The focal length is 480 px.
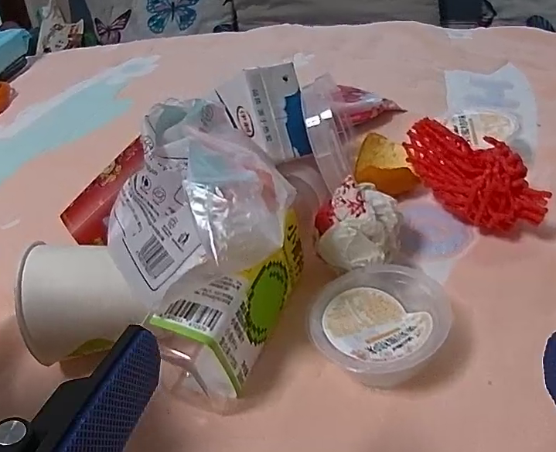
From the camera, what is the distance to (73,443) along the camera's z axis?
0.244ft

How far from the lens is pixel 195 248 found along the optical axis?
0.699 ft

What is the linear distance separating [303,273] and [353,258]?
5.0 centimetres

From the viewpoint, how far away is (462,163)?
11.44 inches

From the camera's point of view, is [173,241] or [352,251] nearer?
[173,241]

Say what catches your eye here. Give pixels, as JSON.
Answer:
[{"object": "round clear lidded plastic tub", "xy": [379, 321]}, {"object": "clear yellow-green labelled box", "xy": [230, 316]}]

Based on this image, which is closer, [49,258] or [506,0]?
[49,258]

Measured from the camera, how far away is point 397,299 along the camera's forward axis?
24.4 cm

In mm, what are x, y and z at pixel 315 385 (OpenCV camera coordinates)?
(18, 83, 237)

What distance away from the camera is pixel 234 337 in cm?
22.3

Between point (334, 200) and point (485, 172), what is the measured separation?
0.314 feet

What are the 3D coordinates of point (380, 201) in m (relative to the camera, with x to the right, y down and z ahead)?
(0.058, -0.014, 0.269)

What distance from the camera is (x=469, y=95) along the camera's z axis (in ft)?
1.411

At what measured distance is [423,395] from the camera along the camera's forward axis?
21.9 centimetres

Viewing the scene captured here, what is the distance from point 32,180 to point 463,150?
41.6 cm

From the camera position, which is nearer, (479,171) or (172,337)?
(172,337)

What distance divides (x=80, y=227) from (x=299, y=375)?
0.167m

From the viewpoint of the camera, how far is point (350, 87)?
17.32 inches
